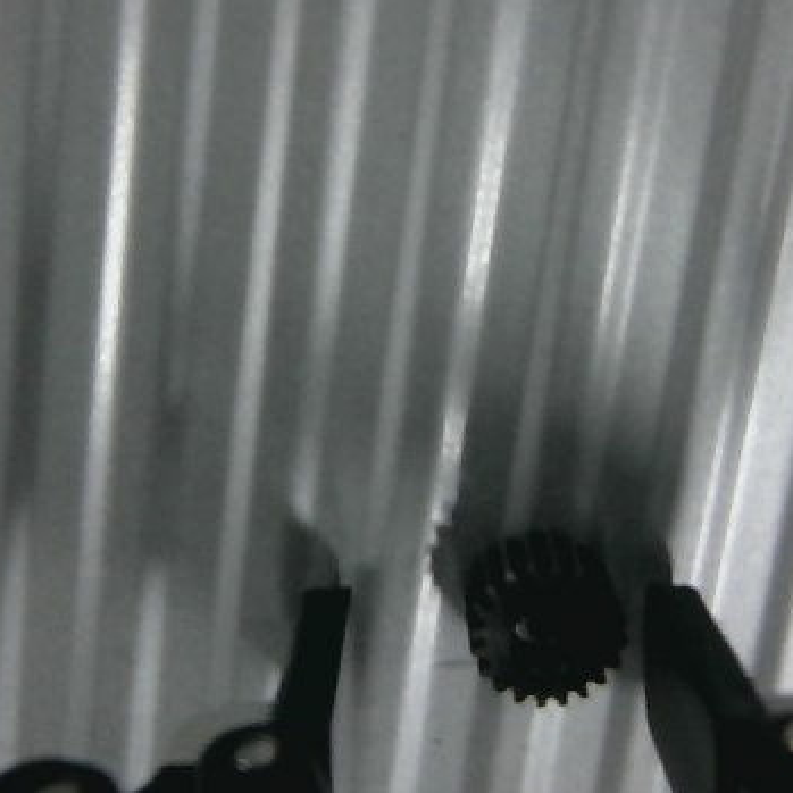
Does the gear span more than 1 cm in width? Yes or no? Yes
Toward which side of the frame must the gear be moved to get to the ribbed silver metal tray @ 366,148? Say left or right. Left
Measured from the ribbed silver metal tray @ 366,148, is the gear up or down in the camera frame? Down
